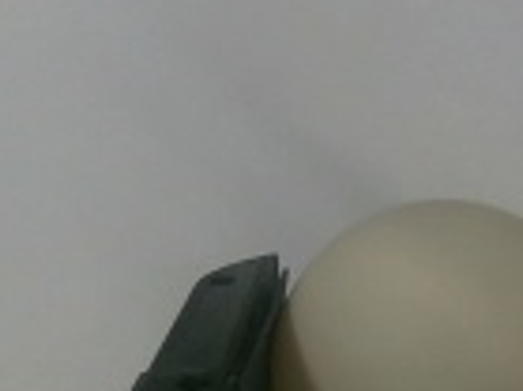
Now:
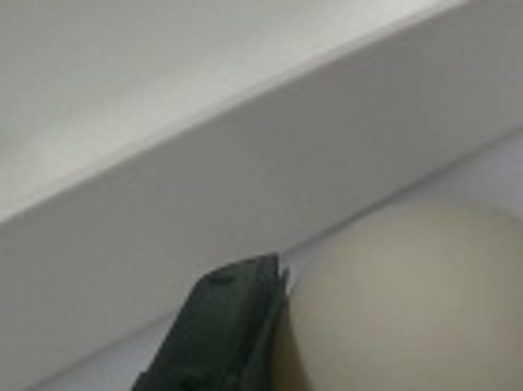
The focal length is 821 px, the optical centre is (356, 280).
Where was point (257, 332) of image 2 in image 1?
on the gripper
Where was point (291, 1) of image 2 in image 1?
out of view
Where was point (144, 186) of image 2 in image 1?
out of view
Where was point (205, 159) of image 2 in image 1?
out of view
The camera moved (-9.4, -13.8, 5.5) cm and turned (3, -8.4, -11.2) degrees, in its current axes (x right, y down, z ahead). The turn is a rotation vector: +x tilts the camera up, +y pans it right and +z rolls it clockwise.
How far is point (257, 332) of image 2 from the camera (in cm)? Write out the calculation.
Same point in image 1: it moves with the camera, so can't triangulate
Depth ≈ 8.9 cm
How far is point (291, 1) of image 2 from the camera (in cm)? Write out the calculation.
Same point in image 1: out of view, so can't triangulate
Depth ≈ 31.4 cm
